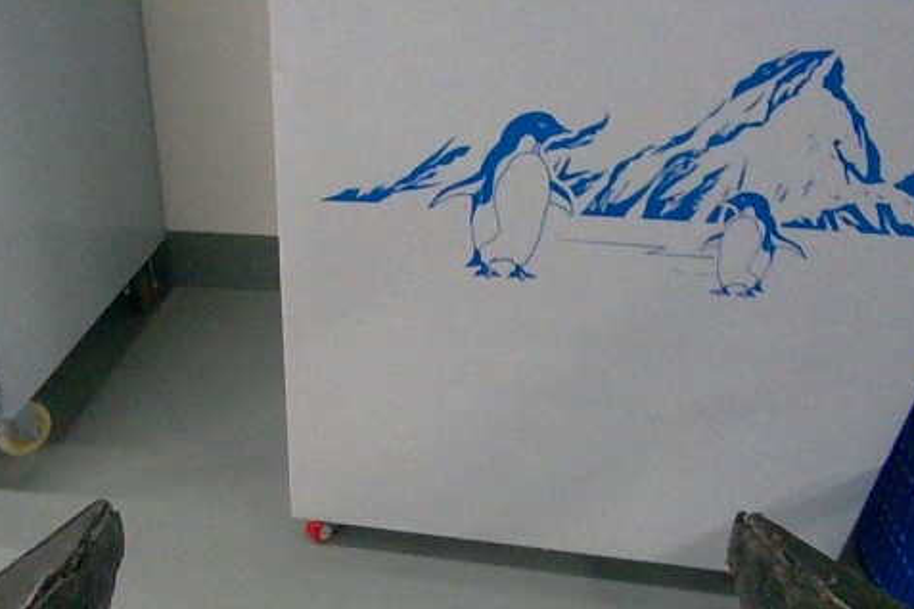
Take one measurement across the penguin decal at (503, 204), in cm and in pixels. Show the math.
True size ≈ 11.7 cm
Endpoints: (468, 263), (555, 119)
Size in the image = √((555 - 468)² + (263 - 119)²) = 168 px
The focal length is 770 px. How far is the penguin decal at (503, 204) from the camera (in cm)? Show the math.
Depth = focal length × true size / size in the image = 770 × 11.7 / 168 = 53.6 cm
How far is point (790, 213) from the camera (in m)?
0.505
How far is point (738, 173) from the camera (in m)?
0.502
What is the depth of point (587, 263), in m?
0.546
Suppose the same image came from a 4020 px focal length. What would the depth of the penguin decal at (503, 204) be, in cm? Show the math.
Depth = focal length × true size / size in the image = 4020 × 11.7 / 168 = 280.0 cm
